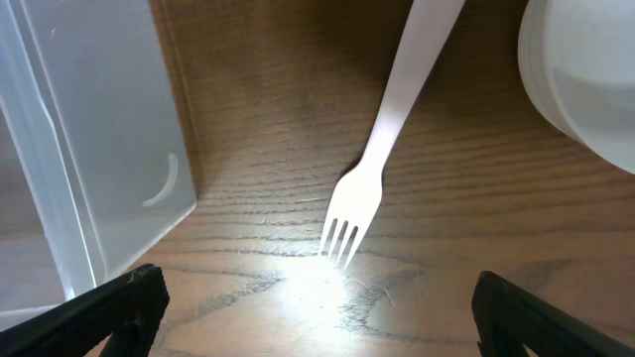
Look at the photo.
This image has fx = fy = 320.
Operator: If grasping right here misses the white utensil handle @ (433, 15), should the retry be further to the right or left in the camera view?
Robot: right
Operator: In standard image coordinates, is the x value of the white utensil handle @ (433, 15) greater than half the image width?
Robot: yes
